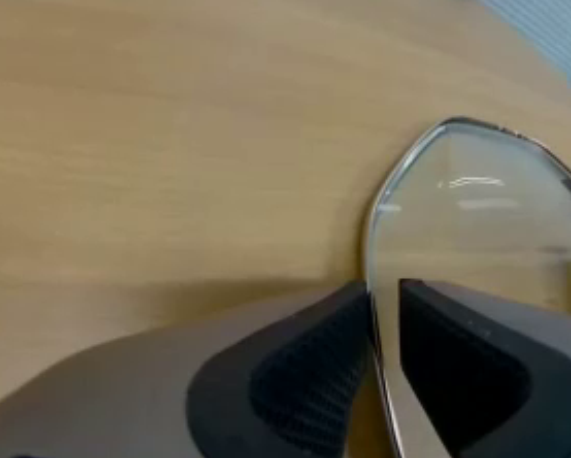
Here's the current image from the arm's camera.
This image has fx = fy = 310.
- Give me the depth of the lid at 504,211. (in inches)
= 6.3
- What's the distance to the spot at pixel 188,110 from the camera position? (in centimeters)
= 13.7
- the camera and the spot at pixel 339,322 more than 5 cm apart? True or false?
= true
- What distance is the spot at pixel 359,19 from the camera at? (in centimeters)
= 22.0
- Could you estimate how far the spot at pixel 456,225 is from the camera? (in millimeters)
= 146
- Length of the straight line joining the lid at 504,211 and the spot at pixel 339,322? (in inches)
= 5.3
